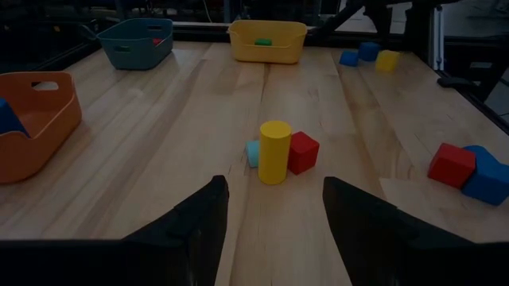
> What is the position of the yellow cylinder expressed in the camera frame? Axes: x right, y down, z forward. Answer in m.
(0.016, 0.005, 0.234)
